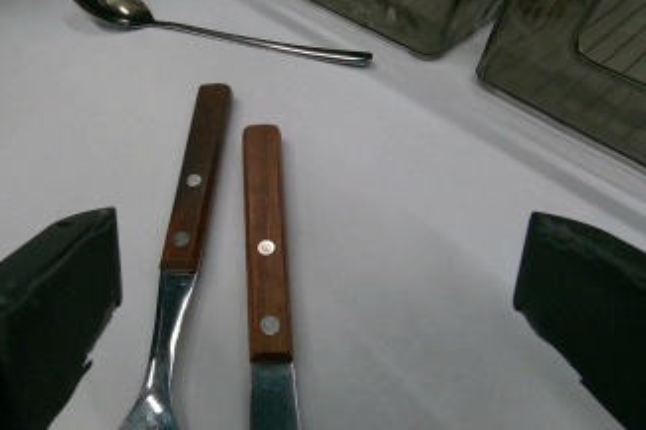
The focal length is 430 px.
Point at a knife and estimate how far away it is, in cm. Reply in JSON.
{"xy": [278, 371], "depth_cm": 12.4}
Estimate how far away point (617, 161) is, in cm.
17.3
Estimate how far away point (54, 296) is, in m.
0.063
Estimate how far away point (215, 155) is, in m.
0.176
